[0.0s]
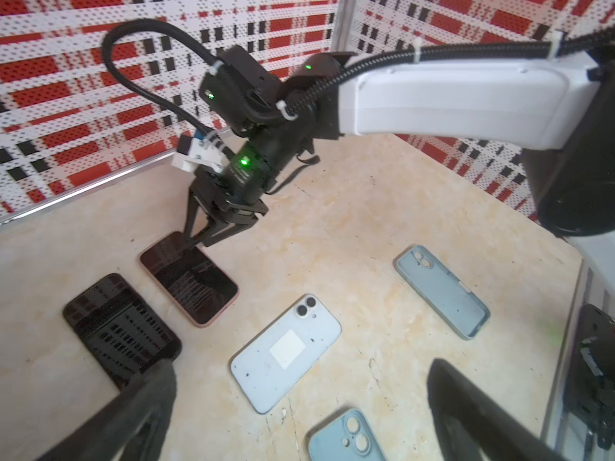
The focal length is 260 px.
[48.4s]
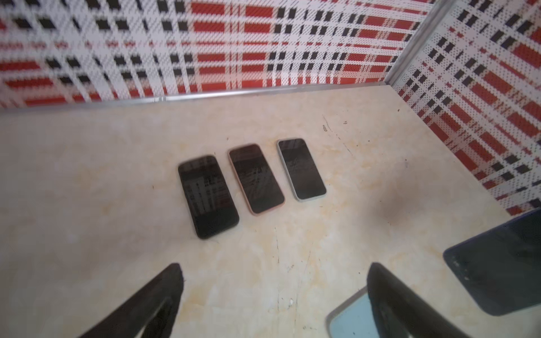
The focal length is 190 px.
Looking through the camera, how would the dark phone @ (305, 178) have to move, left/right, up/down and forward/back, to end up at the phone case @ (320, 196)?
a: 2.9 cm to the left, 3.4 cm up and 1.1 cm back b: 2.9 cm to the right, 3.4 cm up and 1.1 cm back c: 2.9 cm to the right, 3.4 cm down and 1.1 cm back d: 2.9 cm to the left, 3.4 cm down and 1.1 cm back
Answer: c
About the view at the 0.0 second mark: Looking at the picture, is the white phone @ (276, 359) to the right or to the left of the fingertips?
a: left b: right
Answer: a
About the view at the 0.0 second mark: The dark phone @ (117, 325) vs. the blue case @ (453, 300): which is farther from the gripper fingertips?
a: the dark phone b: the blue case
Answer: b
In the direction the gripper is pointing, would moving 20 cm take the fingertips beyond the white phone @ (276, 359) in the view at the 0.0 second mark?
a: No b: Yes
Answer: b
